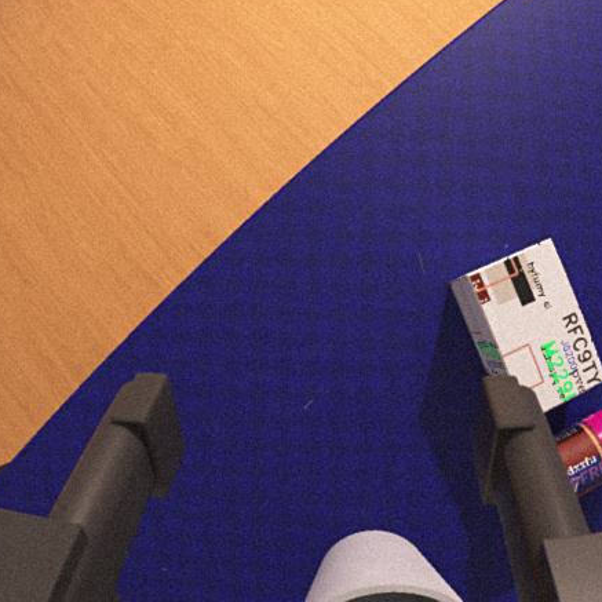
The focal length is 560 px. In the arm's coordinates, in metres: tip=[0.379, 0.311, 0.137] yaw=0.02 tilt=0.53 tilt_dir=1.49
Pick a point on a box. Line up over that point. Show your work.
Box: pixel (531, 324)
Spot straight below the gripper: (330, 370)
Error right in the picture ≈ 0.084 m
Error up in the picture ≈ 0.021 m
Picture right, in the arm's axes = (cos(yaw), sin(yaw)) = (cos(0.02), sin(0.02)) = (1.000, 0.020)
Picture up, in the arm's axes = (-sin(yaw), cos(yaw)) = (-0.020, 1.000)
Move = error right × picture right + error up × picture up = 0.084 × (1.000, 0.020) + 0.021 × (-0.020, 1.000) = (0.084, 0.023) m
Goal = tip + move = (0.379, 0.311) + (0.084, 0.023) = (0.463, 0.334) m
Length of the move = √(0.084² + 0.023²) = 0.087 m
Already lined up (within 0.02 m)? 0.087 ≥ 0.02, so no
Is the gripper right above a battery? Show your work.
Battery: pixel (594, 451)
Spot straight below the gripper: (330, 370)
Error right in the picture ≈ 0.119 m
Error up in the picture ≈ -0.037 m
Picture right, in the arm's axes = (cos(yaw), sin(yaw)) = (cos(0.02), sin(0.02)) = (1.000, 0.020)
Picture up, in the arm's axes = (-sin(yaw), cos(yaw)) = (-0.020, 1.000)
Move = error right × picture right + error up × picture up = 0.119 × (1.000, 0.020) + (-0.037) × (-0.020, 1.000) = (0.120, -0.035) m
Goal = tip + move = (0.379, 0.311) + (0.120, -0.035) = (0.499, 0.276) m
Length of the move = √(0.120² + (-0.035)²) = 0.125 m
Lined up (within 0.02 m)? 0.125 ≥ 0.02, so no
